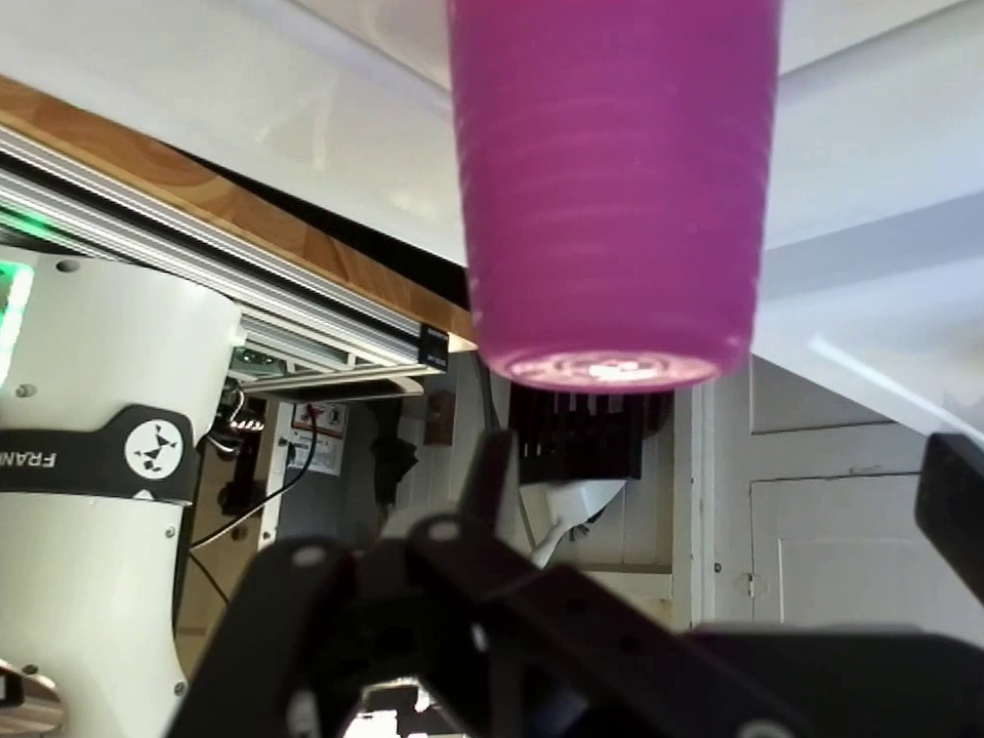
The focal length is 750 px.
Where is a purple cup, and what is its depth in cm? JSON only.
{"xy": [614, 196], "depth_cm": 12.8}
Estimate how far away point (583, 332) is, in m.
0.13
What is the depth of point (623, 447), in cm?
152.0
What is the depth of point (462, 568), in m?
0.10
